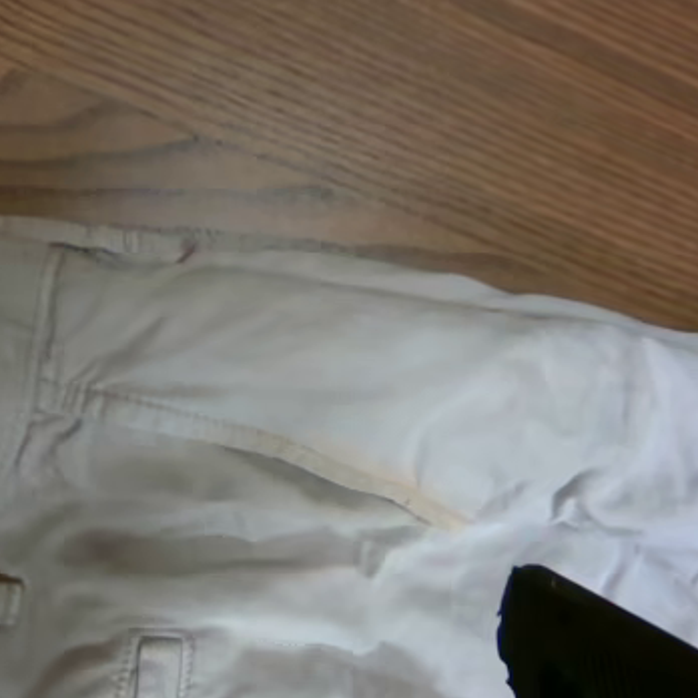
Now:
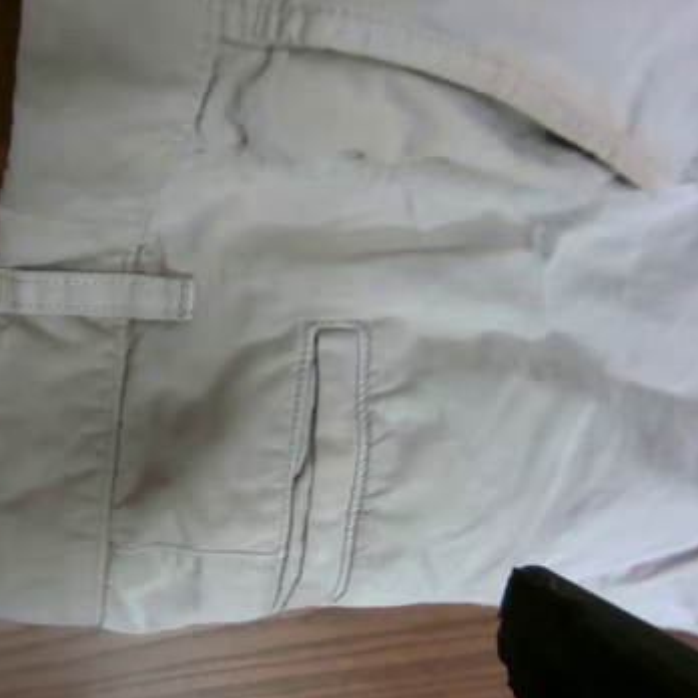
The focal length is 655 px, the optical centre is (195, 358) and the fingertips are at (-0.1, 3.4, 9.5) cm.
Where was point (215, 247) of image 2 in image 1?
[45, 555]
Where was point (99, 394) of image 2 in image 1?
out of view
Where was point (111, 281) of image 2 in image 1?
out of view
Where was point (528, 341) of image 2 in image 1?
[356, 655]
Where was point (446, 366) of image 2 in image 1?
[268, 681]
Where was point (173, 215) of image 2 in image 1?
[6, 524]
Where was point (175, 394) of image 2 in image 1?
out of view
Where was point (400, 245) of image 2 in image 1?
[229, 557]
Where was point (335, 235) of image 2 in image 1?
[167, 544]
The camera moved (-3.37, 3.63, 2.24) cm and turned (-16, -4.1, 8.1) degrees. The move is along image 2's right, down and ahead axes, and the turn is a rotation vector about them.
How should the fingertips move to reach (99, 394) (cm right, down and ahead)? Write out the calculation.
In image 1: out of view, so can't triangulate
Depth by eye: about 20.3 cm
Right of the camera = (x - centre x) * depth / focal length = (99 - 195) * 20.3 / 655 = -3.0 cm
Down from the camera = (y - centre y) * depth / focal length = (394 - 358) * 20.3 / 655 = 1.1 cm
Offset = (right, down, depth) - fingertips = (-3.0, 1.1, 20.3) - (-0.1, 3.4, 9.5) = (-2.9, -2.3, 10.8) cm
Between the fingers? no
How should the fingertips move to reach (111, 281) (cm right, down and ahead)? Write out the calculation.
In image 1: out of view, so can't triangulate
Depth by eye: about 19.2 cm
Right of the camera = (x - centre x) * depth / focal length = (111 - 195) * 19.2 / 655 = -2.5 cm
Down from the camera = (y - centre y) * depth / focal length = (281 - 358) * 19.2 / 655 = -2.3 cm
Offset = (right, down, depth) - fingertips = (-2.5, -2.3, 19.2) - (-0.1, 3.4, 9.5) = (-2.4, -5.7, 9.7) cm
Between the fingers? no
